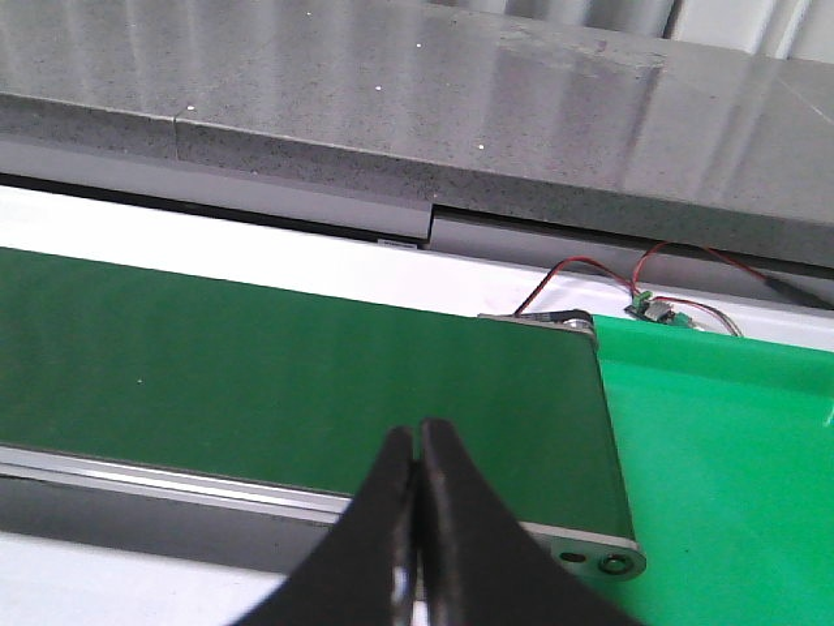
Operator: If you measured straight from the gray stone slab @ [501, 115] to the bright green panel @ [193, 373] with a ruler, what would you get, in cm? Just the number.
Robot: 43.7
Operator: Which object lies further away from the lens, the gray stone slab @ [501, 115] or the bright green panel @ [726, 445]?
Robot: gray stone slab
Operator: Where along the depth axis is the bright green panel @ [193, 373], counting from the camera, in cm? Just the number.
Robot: 34.6
